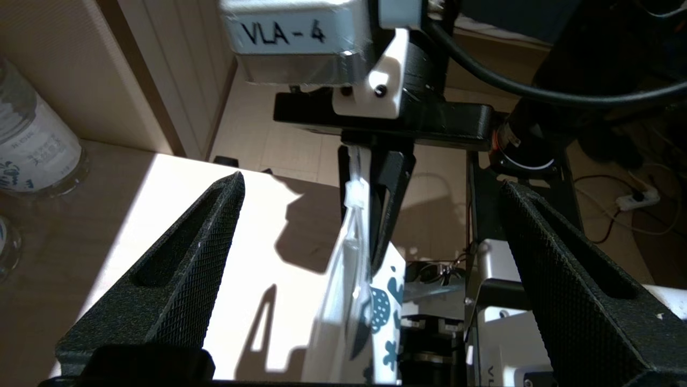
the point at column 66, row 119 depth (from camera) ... 29.6 centimetres
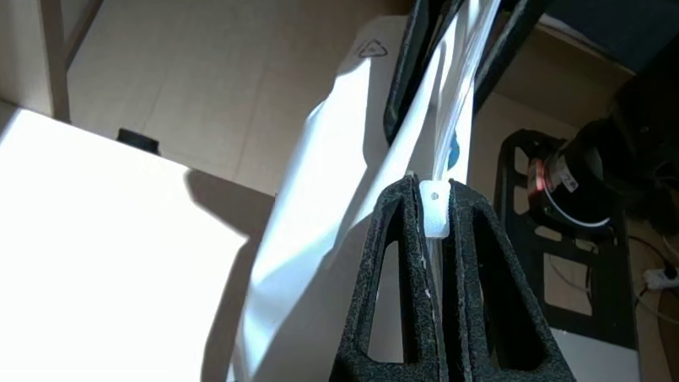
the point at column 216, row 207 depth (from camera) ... 32.0 centimetres
